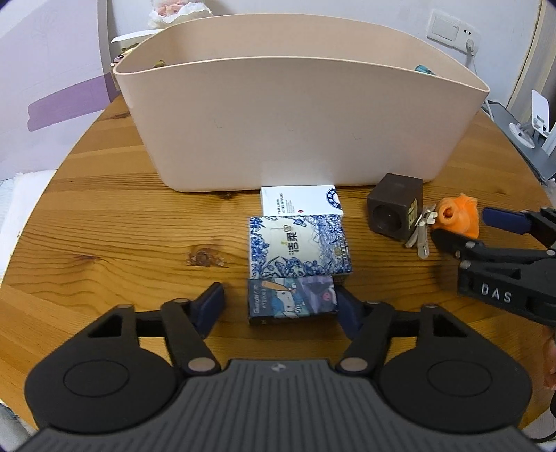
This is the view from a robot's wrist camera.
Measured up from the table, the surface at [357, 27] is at 110 mm.
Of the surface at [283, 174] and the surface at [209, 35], the surface at [209, 35] is higher.
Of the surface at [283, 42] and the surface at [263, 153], the surface at [263, 153] is lower.
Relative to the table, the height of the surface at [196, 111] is 88 mm.
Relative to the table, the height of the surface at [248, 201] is 0 mm.
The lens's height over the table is 161 mm.
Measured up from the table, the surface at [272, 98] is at 94 mm.
